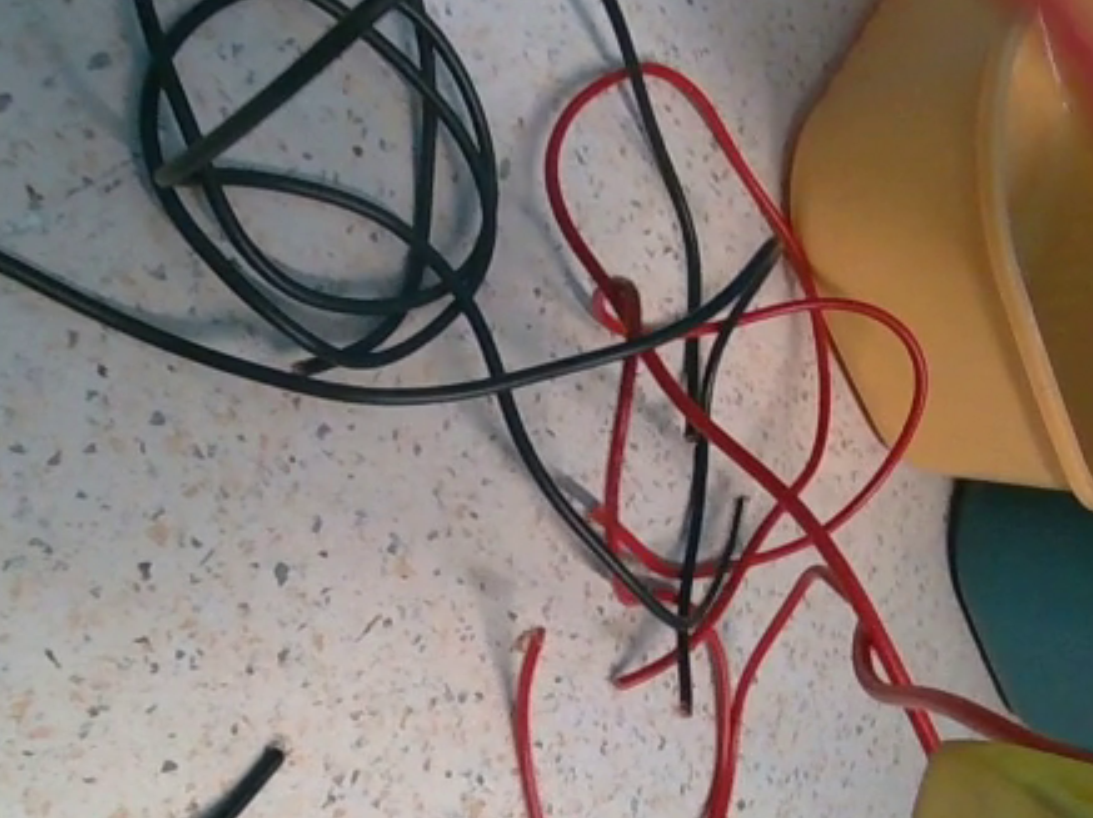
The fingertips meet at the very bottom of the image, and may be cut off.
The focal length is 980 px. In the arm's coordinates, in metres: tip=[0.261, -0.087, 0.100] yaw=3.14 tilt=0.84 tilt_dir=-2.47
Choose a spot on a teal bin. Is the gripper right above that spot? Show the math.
Teal bin: at (1089, 609)
Spot straight below the gripper: (73, 642)
Error right in the picture ≈ 0.324 m
Error up in the picture ≈ -0.022 m (measured parallel to the ground, though from here the point appears above the landing spot)
Picture right, in the arm's axes = (cos(yaw), sin(yaw)) = (cos(3.14), sin(3.14)) = (-1.000, 0.002)
Picture up, in the arm's axes = (-sin(yaw), cos(yaw)) = (-0.002, -1.000)
Move = error right * picture right + error up * picture up = 0.324 * (-1.000, 0.002) + (-0.022) * (-0.002, -1.000) = (-0.324, 0.023) m
Target = tip + move = (0.261, -0.087) + (-0.324, 0.023) = (-0.063, -0.064) m
Distance to move = sqrt((-0.324)^2 + 0.023^2) = 0.325 m
Lined up (within 0.02 m)? 0.325 >= 0.02, so no
